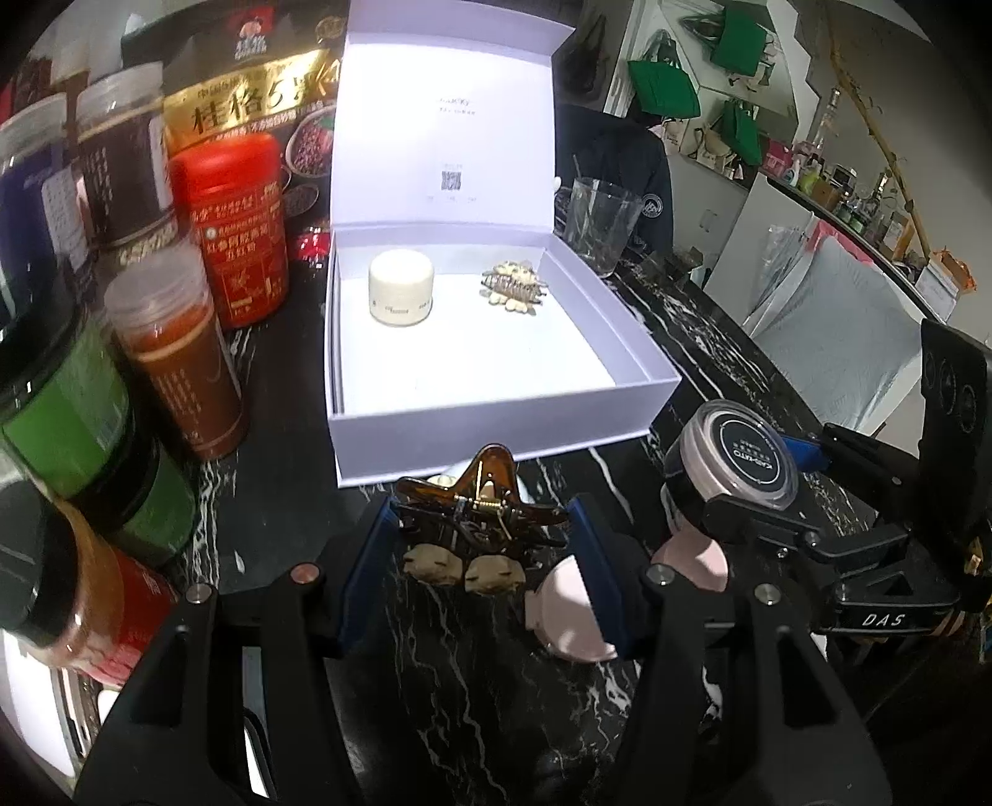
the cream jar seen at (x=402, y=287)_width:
5.2 centimeters
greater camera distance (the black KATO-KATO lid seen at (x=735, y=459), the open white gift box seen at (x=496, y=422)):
the open white gift box
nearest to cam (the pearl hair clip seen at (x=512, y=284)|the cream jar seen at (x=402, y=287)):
the cream jar
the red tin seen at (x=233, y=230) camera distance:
21.2 centimeters
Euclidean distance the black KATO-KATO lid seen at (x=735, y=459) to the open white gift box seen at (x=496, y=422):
12.3 centimeters
